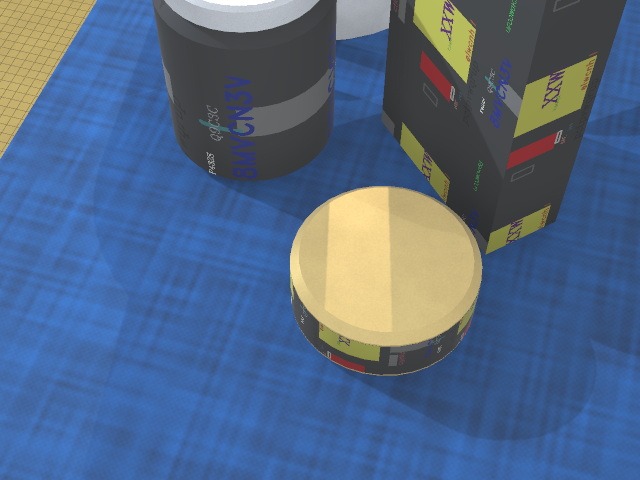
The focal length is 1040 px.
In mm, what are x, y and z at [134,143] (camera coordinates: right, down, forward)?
(-96, -50, 537)

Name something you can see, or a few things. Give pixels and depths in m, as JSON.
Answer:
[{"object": "can", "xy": [384, 280], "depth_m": 0.447}]

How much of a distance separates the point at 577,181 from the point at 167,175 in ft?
0.681

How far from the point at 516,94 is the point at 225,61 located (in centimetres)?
12.6

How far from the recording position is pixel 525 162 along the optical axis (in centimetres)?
44.8

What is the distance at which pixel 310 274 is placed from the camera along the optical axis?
44.9cm

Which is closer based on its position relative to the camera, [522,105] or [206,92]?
[522,105]

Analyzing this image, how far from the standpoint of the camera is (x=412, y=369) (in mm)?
454

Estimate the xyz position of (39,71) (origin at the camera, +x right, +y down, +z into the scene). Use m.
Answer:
(-0.491, -0.295, 1.812)

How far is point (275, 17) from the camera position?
17.15 inches

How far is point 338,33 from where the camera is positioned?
57.7cm

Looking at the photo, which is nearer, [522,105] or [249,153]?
[522,105]

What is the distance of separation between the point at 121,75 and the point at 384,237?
0.194 m

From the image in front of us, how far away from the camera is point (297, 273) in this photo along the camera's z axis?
45.1 centimetres

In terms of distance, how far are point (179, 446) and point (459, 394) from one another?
0.123 meters

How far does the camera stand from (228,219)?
50.9 centimetres

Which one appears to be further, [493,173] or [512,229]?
[512,229]

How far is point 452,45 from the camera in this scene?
1.451 ft
